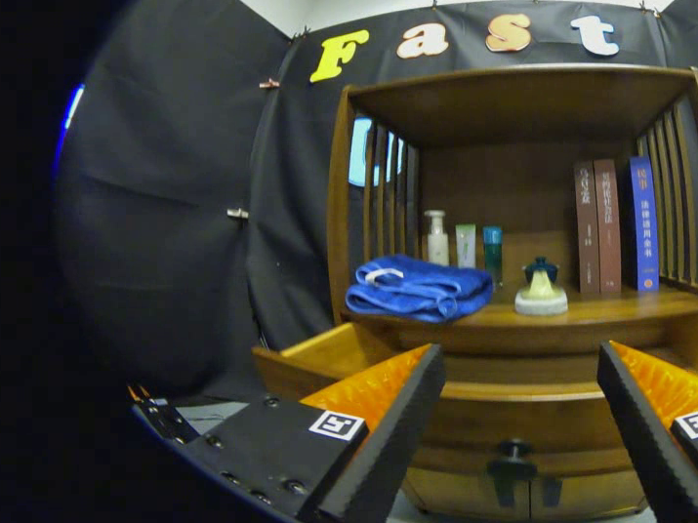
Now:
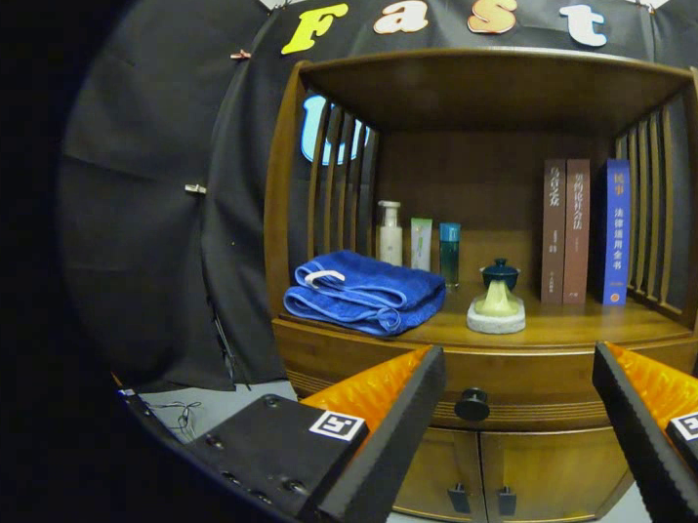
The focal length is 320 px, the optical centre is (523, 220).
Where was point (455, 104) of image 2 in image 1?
[488, 119]
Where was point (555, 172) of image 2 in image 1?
[584, 172]
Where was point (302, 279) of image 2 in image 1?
[362, 278]
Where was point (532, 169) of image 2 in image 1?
[563, 173]
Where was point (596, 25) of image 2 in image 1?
[607, 35]
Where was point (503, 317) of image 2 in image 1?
[548, 300]
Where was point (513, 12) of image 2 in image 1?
[527, 28]
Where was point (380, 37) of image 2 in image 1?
[404, 61]
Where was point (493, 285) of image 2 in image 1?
[536, 275]
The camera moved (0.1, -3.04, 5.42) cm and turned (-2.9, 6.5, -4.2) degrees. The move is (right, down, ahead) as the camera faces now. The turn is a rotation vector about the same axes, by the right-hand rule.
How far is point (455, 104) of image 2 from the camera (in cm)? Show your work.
In image 1: (488, 119)
Lens distortion: too large to triangulate
Estimated depth ≈ 50.1 cm
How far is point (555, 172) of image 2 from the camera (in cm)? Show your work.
In image 1: (584, 172)
Lens distortion: too large to triangulate
Estimated depth ≈ 51.4 cm
